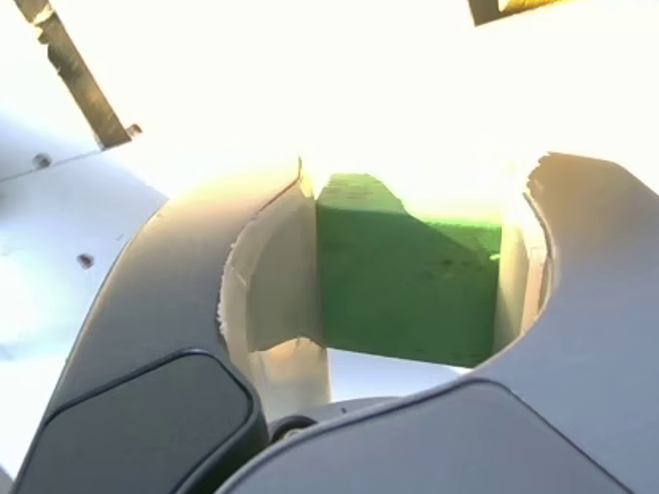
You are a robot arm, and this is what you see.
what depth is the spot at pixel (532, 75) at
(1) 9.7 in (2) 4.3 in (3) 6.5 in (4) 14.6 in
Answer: 1
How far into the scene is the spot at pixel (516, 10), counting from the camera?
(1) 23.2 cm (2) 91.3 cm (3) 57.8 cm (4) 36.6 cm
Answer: 1
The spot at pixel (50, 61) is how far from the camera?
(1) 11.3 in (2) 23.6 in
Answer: 1
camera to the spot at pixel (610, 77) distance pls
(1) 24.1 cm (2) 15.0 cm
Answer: 1
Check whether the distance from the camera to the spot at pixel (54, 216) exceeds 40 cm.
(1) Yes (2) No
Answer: 2
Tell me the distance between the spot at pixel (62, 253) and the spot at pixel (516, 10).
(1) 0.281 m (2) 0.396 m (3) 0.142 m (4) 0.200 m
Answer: 1
